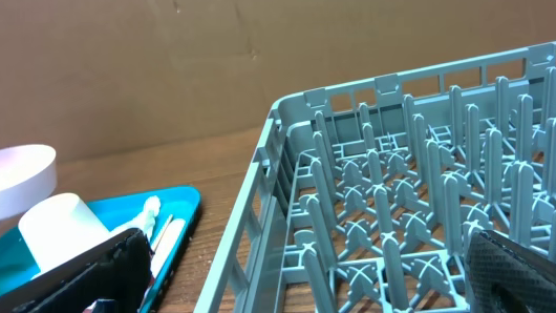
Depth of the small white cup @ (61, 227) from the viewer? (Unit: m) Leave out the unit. 0.354
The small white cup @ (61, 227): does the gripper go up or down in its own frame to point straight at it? down
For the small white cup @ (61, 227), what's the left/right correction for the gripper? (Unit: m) left: 0.261
